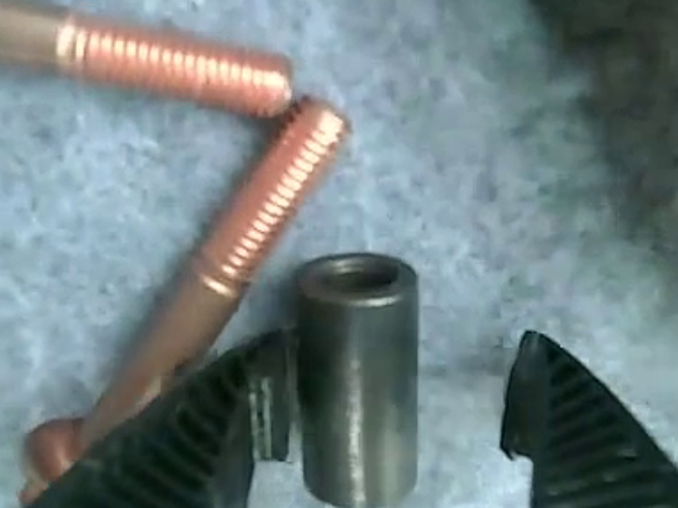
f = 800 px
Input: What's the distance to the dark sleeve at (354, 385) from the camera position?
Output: It's 10.9 centimetres away.
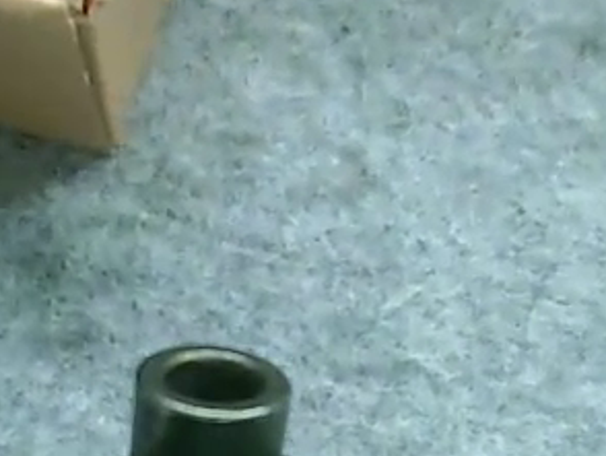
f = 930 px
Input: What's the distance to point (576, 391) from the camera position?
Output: It's 18.3 centimetres away.
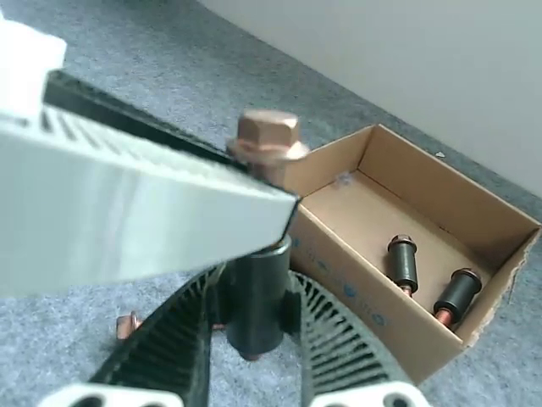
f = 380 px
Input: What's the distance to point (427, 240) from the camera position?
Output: It's 31.6 centimetres away.
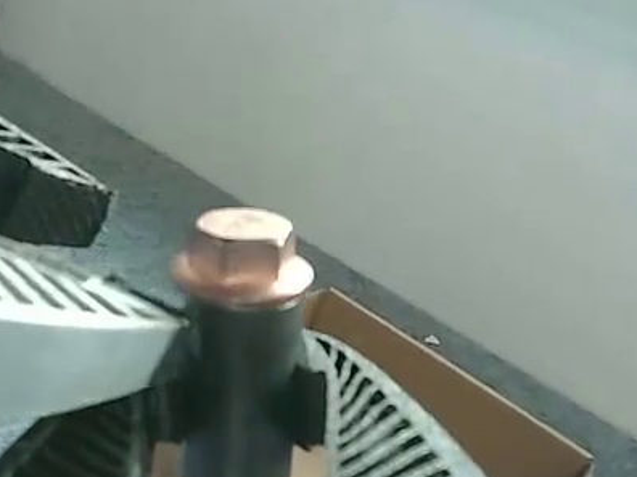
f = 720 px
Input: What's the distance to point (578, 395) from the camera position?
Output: It's 47.5 centimetres away.
